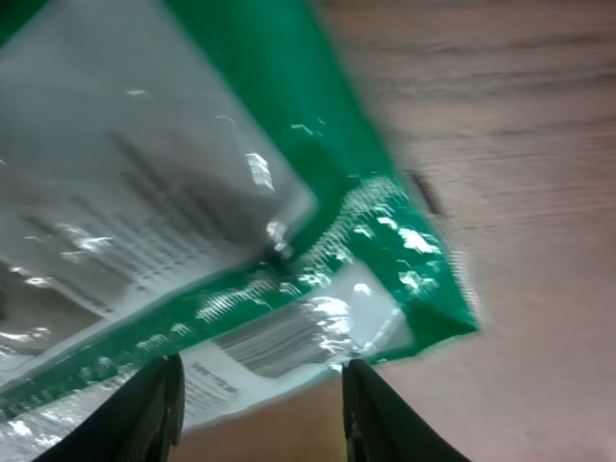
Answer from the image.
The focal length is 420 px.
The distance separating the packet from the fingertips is 2 inches.
